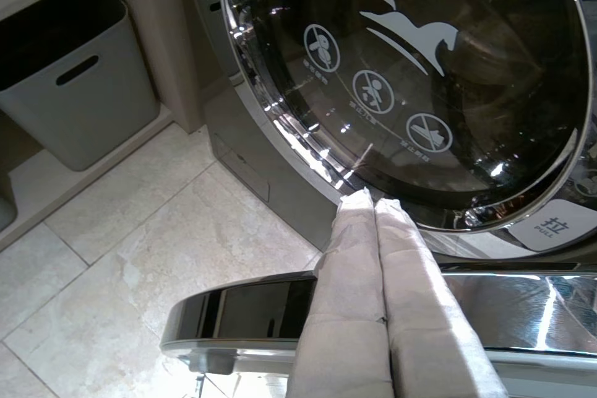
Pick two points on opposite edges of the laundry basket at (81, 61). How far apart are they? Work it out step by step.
Physical span ≈ 24.2 cm
Edge pixels: (9, 114), (131, 26)
Apparent span = √((131 - 9)² + (114 - 26)²) = 150 px
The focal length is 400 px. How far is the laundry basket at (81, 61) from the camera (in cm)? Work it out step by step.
Depth = focal length × physical span / apparent span = 400 × 24.2 / 150 = 64.5 cm
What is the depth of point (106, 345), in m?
0.815
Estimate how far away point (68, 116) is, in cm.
71.5
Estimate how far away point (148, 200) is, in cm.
93.0
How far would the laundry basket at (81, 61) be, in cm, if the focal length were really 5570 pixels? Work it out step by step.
Depth = focal length × physical span / apparent span = 5570 × 24.2 / 150 = 898.6 cm
